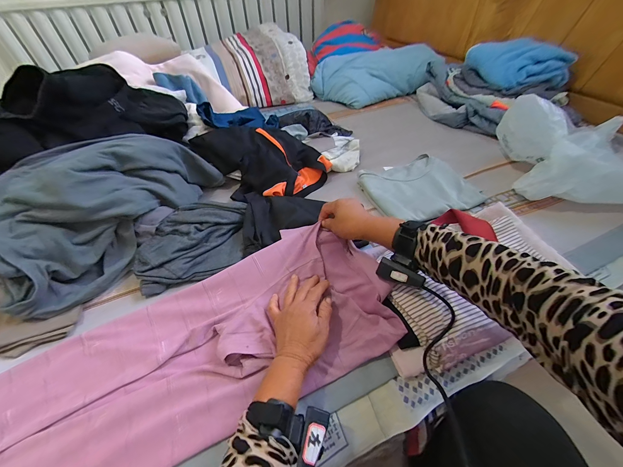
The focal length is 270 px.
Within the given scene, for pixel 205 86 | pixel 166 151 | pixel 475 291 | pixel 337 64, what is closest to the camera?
pixel 475 291

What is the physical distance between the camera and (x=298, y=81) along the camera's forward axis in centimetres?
116.1

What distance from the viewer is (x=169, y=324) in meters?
0.46

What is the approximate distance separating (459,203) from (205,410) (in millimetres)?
648

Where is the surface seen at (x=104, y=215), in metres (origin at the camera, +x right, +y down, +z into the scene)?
(-0.393, -0.035, 0.504)

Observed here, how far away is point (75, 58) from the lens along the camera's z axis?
138.7cm

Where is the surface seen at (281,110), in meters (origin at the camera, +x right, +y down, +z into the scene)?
(-0.128, -0.523, 1.126)

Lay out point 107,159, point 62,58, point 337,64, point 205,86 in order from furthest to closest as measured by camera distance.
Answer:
1. point 62,58
2. point 337,64
3. point 205,86
4. point 107,159

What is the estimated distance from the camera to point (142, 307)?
0.48m

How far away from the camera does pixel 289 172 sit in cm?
68.9

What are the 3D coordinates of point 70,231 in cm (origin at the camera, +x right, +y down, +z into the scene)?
(-45.5, -0.3, 50.1)

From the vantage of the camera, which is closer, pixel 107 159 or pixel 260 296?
pixel 260 296

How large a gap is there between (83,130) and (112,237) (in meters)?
0.27

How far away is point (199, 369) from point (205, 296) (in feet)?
0.41

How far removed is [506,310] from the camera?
0.29m

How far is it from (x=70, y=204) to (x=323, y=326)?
50.1cm

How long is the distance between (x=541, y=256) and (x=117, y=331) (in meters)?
0.78

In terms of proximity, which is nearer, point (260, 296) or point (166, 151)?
point (260, 296)

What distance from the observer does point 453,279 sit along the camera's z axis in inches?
13.35

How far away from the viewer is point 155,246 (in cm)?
53.7

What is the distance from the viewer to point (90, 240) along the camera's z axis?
0.51 meters

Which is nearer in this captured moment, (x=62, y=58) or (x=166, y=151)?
(x=166, y=151)

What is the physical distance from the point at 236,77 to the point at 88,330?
1.04 meters
